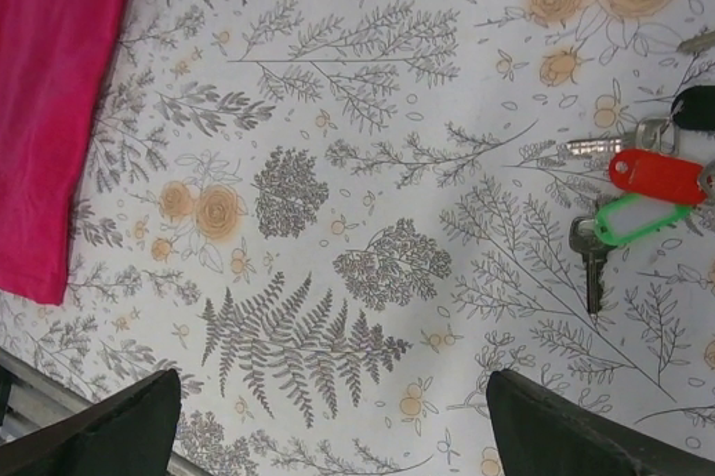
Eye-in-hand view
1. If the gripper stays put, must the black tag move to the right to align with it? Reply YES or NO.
NO
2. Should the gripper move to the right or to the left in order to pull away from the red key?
left
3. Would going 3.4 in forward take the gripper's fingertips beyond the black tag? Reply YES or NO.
NO
